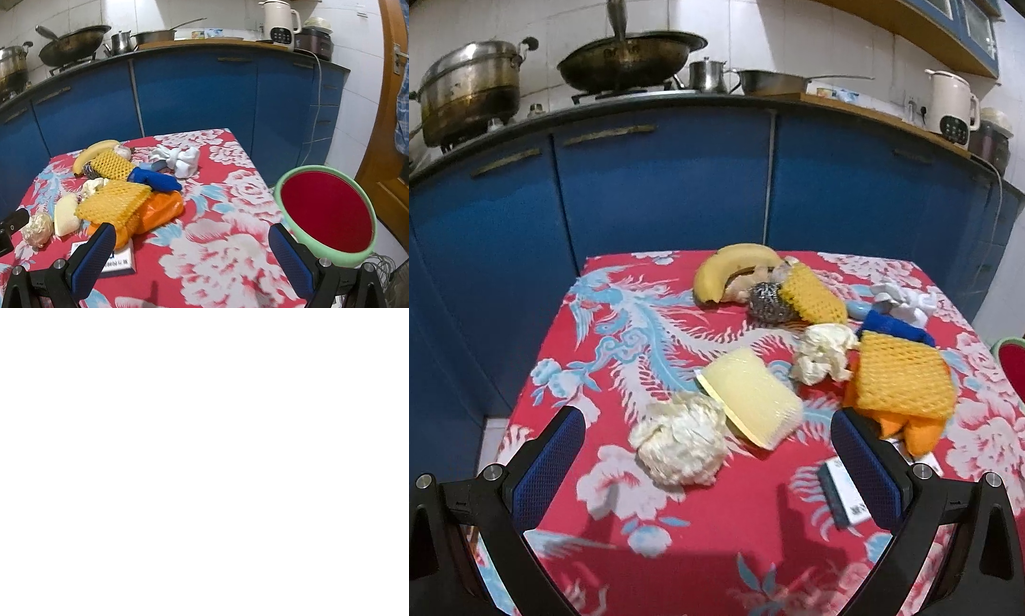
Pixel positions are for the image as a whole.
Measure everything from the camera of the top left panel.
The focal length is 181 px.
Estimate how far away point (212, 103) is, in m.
0.64
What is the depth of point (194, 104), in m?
0.62
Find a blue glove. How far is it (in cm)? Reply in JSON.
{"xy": [157, 180], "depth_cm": 26.0}
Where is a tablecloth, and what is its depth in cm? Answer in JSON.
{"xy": [224, 242], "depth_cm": 21.8}
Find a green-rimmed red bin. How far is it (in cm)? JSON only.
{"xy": [327, 212], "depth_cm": 36.3}
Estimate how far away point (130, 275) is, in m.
0.18
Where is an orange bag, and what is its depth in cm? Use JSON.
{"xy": [159, 212], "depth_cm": 23.5}
